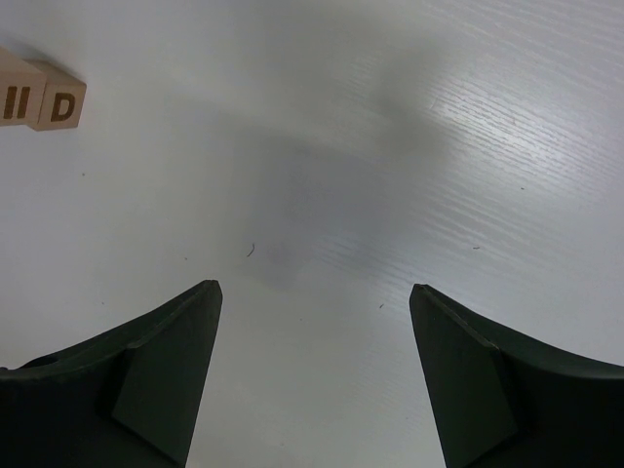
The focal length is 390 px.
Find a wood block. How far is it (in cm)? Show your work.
Pixel: (63, 95)
Endpoints: (57, 68), (57, 129)
Span in pixels = 129 − 68 = 61 px
True span ≈ 3.5 cm
Depth = focal length × true span ÷ span in pixels = 390 × 3.5 ÷ 61 = 22.4 cm
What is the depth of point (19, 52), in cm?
23.7
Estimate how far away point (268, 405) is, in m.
0.293
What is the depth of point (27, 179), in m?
0.269
